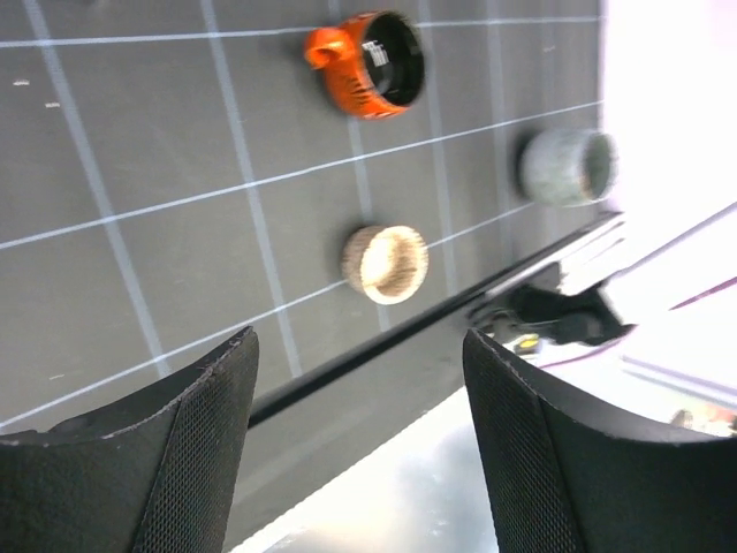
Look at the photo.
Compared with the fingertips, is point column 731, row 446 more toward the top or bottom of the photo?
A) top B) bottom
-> B
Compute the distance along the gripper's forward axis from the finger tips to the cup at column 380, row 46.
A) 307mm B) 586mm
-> A
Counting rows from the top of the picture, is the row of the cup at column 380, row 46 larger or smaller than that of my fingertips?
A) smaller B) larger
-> A
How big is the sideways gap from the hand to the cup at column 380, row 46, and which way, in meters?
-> right: 0.015m
